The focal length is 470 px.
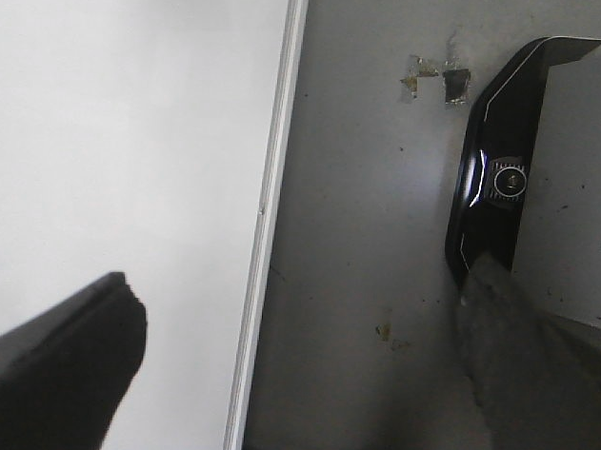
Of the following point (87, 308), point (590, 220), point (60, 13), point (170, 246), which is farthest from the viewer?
point (590, 220)

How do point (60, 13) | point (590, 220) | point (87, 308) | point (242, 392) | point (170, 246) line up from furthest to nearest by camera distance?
point (590, 220) > point (242, 392) > point (170, 246) > point (60, 13) > point (87, 308)

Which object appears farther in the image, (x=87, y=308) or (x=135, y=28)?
(x=135, y=28)

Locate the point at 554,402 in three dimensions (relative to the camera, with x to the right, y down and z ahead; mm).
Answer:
(43, 30, 81)

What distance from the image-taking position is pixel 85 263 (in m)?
0.277

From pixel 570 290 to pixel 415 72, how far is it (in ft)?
1.753

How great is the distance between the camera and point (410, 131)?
95.6 cm

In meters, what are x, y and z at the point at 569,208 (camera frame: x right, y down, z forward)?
(0.356, -0.022, 0.623)

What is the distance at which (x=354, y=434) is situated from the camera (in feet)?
3.355

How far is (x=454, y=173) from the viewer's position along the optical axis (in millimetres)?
949

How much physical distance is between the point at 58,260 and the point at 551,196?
0.644 m

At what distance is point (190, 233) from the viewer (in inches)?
12.24

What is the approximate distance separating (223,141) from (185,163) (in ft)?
0.105

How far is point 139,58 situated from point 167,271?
132 mm

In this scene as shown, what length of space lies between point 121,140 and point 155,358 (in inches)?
5.71

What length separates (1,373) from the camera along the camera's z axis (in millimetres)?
70

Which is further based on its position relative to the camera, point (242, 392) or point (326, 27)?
point (326, 27)

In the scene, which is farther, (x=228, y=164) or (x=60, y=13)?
(x=228, y=164)

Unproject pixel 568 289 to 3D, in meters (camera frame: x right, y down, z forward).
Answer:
(0.341, 0.082, 0.603)

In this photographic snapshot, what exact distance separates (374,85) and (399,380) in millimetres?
618

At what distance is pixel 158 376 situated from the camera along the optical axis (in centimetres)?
32.1

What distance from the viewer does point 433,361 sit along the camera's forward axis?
0.982m

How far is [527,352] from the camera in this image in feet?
0.294
